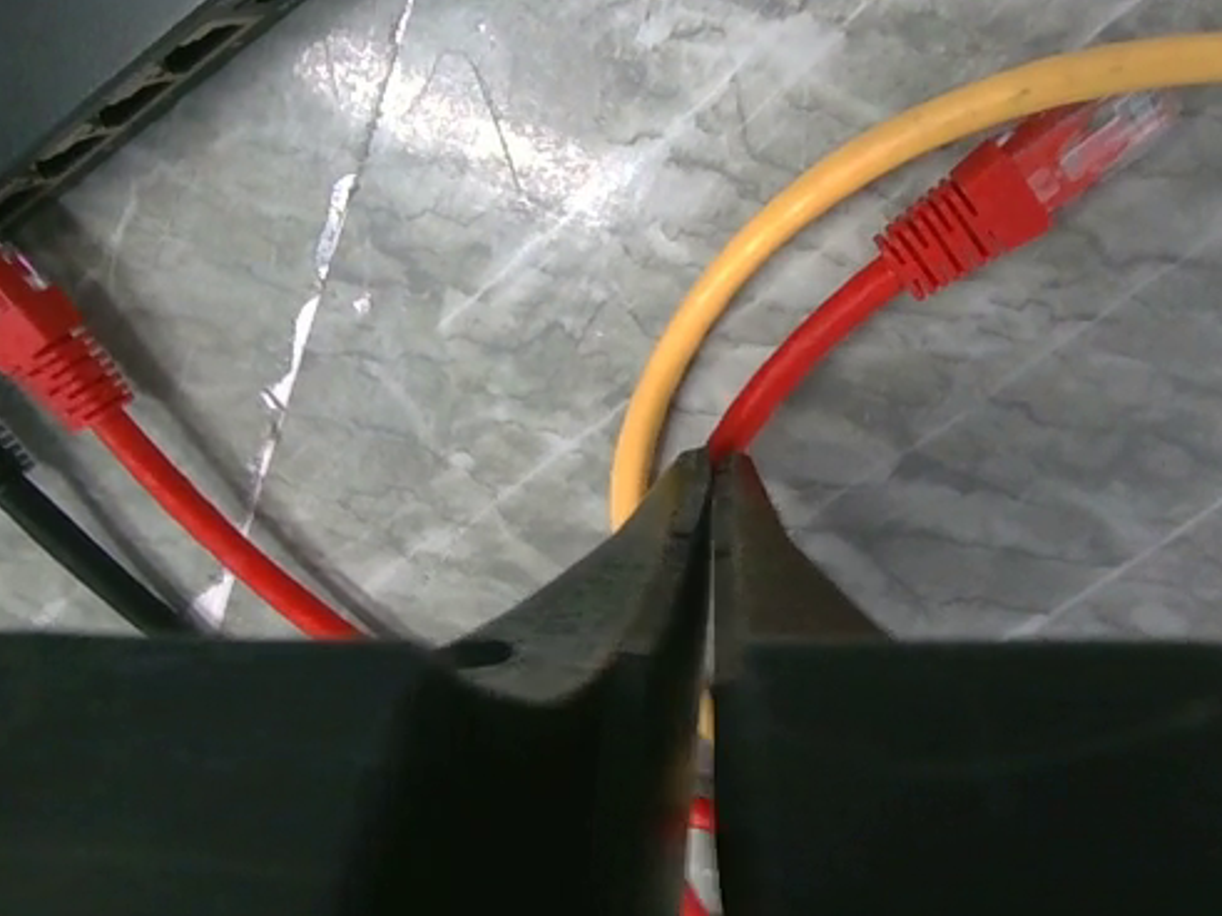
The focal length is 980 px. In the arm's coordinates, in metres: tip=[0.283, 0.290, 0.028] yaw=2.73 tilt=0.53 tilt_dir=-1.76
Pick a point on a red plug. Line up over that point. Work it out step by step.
Red plug: at (18, 322)
Where the gripper would land: (728, 435)
Gap right in the picture ≈ -0.110 m
Gap up in the picture ≈ 0.022 m
Picture right, in the arm's axes = (cos(yaw), sin(yaw)) = (cos(2.73), sin(2.73)) = (-0.916, 0.400)
Picture up, in the arm's axes = (-sin(yaw), cos(yaw)) = (-0.400, -0.916)
Move = gap right · picture right + gap up · picture up = -0.110 · (-0.916, 0.400) + 0.022 · (-0.400, -0.916) = (0.092, -0.064) m
Target = tip + move = (0.283, 0.290) + (0.092, -0.064) = (0.375, 0.226) m
Distance to move = √(0.092² + (-0.064)²) = 0.112 m
Already lined up (within 0.02 m)? 0.112 ≥ 0.02, so no
